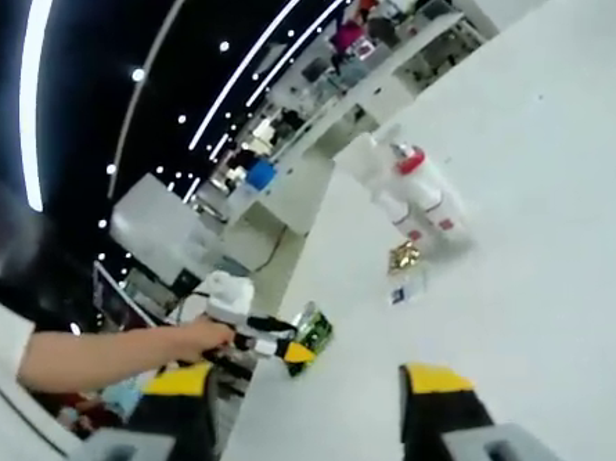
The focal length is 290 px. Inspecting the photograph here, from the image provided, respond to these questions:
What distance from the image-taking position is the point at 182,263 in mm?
4275

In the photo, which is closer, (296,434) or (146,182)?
(296,434)

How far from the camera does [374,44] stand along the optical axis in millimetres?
3935

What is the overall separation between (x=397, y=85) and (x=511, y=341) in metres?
2.24

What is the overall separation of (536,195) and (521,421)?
254 mm

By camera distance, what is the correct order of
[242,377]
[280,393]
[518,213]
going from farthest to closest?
1. [242,377]
2. [280,393]
3. [518,213]

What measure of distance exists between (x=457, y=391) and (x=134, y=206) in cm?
501.7

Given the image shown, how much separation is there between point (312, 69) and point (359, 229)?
5350mm

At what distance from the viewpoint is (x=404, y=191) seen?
1.081 feet

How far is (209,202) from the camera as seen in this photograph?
4.75 metres

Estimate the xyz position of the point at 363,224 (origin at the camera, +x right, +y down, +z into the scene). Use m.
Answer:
(0.120, -0.012, 0.623)

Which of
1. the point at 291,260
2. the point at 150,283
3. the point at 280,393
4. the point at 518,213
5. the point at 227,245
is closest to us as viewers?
the point at 518,213

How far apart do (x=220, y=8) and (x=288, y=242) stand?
333.4 centimetres

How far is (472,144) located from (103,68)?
10.331 feet

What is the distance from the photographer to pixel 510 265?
0.25 m

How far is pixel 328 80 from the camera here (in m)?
5.02

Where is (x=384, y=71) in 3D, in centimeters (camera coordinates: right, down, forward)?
(68.9, -145.6, 229.3)

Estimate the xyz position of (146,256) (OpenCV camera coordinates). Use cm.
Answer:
(-274.7, 42.7, 436.1)

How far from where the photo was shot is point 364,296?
0.44 metres

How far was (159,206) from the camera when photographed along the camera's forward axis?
439.1 cm

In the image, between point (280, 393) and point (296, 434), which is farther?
point (280, 393)

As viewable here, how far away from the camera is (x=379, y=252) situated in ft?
1.61

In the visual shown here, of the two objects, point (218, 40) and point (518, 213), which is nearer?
point (518, 213)
